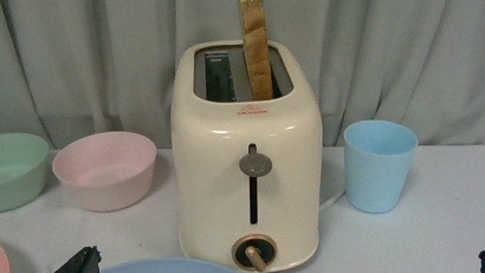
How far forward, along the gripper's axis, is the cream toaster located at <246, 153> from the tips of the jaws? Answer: The cream toaster located at <246, 153> is 24.0 centimeters ahead.
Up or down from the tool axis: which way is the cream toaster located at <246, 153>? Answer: For pointing at the cream toaster located at <246, 153>, the required vertical shift in the end effector's frame is down.
